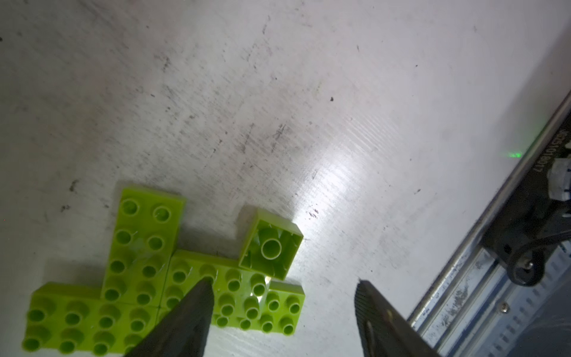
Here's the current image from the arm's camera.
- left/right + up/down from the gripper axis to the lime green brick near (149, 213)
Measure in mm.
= left: 75 and up: 22
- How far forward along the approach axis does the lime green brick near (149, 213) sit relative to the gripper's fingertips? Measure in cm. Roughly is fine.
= 3
